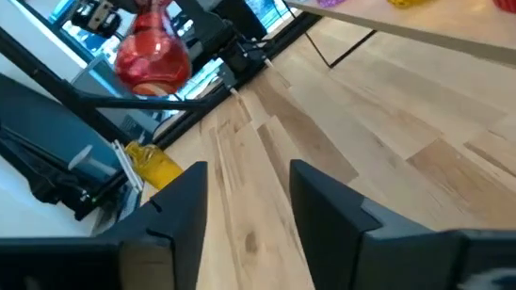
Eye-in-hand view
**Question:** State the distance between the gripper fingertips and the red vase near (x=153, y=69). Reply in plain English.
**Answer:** Something like 0.179 meters.

